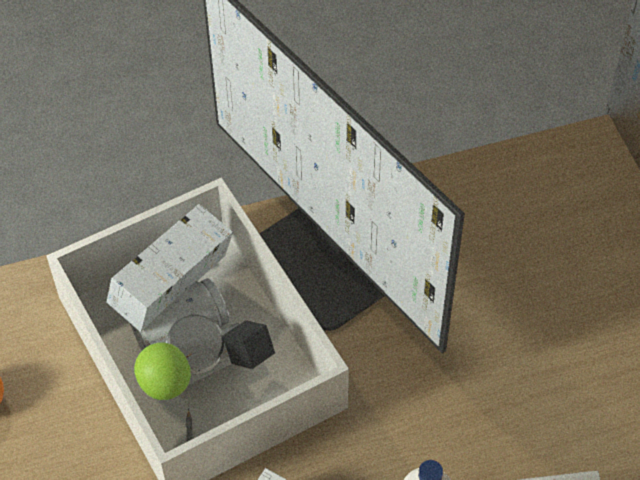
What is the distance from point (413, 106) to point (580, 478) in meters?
1.779

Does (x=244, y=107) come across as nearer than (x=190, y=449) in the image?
No

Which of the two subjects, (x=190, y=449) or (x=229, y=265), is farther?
(x=229, y=265)

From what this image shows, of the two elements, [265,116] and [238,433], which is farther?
[265,116]

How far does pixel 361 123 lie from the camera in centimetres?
182.5

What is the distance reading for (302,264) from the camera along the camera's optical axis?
7.258ft

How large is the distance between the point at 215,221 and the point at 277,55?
306mm

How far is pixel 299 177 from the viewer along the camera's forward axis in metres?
2.103

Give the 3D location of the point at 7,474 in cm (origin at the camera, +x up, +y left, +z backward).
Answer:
(-34.5, 45.9, -201.6)

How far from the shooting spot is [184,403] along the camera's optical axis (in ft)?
6.817

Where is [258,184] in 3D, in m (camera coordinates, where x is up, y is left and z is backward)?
(0.137, 0.152, -3.384)

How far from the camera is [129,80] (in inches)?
141.01

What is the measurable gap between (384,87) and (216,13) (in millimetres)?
1573

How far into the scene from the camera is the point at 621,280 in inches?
86.69

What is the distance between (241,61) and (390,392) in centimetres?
54.8

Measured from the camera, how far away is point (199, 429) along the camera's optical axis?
2.053m

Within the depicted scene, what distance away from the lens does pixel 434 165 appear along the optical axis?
233.8cm
